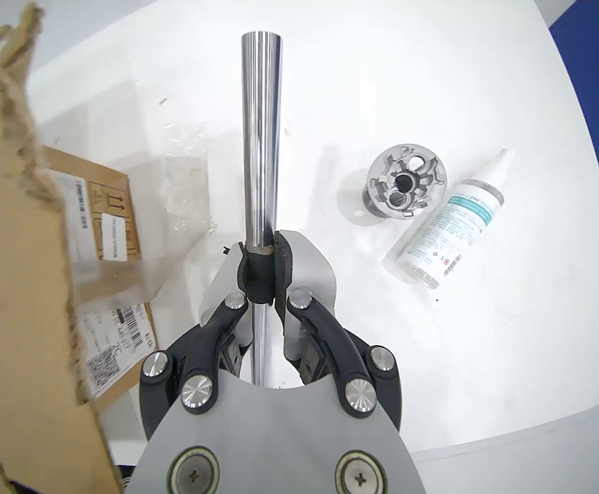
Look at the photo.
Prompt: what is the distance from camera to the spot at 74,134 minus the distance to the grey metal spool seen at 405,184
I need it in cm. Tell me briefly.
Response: By about 11.7 cm.

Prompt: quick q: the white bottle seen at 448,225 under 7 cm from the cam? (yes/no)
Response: no

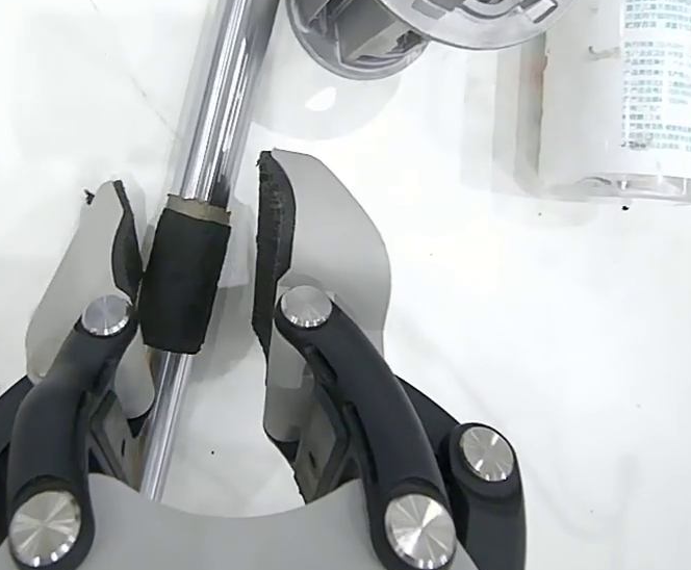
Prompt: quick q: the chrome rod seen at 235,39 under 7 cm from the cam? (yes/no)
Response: no

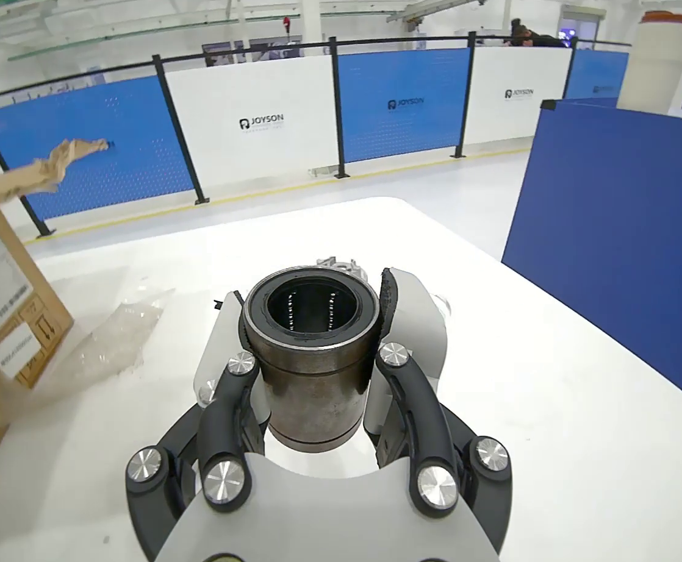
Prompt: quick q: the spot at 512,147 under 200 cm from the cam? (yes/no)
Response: no

